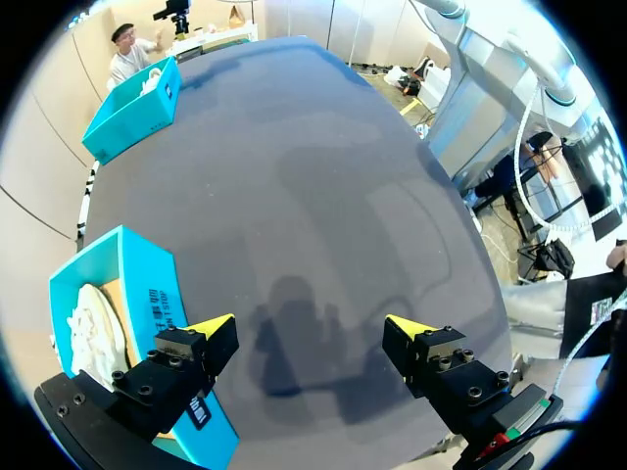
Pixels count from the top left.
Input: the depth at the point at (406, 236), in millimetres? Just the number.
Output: 364
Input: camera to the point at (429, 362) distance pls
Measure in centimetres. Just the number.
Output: 6.0
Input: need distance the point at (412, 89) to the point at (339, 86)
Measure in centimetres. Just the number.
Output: 216.7
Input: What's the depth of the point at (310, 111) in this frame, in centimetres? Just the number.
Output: 46.1
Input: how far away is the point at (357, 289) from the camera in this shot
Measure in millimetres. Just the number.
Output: 326
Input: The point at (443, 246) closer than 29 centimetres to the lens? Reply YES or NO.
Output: NO.
